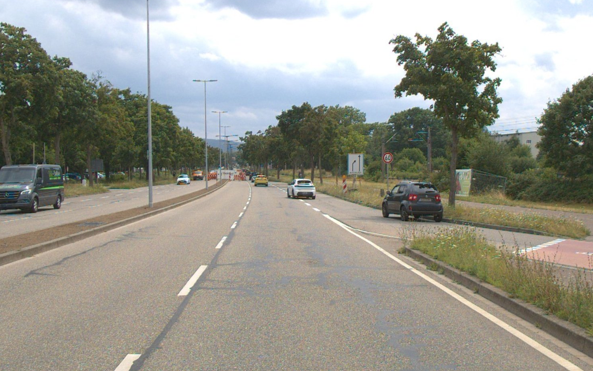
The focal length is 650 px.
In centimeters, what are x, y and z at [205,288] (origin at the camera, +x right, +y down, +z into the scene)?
(-127, 137, 907)

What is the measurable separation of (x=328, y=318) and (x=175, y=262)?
17.6ft

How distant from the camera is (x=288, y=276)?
33.4 ft

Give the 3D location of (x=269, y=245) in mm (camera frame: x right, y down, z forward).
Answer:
(-630, 1331, 15066)

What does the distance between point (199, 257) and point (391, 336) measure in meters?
6.69

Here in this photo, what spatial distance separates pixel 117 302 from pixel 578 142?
59.5 metres

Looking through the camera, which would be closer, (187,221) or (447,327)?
(447,327)

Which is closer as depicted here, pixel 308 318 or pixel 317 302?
pixel 308 318

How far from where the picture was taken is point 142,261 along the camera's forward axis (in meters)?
11.9

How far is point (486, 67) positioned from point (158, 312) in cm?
2454

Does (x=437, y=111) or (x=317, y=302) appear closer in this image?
(x=317, y=302)

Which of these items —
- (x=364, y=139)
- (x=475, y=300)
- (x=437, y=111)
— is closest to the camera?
(x=475, y=300)

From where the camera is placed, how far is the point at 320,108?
75.9 metres

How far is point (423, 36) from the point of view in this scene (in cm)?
3081

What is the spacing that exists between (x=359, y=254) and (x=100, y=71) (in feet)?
200

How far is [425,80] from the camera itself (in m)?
28.8

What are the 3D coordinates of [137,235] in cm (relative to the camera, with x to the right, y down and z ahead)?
(-428, 127, 1740)

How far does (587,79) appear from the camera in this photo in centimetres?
5994

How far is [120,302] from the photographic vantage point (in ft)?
26.3

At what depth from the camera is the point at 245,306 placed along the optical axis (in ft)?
25.6

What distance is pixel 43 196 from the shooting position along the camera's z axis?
31.9m

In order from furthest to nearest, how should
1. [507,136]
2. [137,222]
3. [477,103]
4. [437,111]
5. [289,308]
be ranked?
[507,136] > [437,111] > [477,103] > [137,222] > [289,308]

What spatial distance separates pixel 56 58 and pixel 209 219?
3997 cm
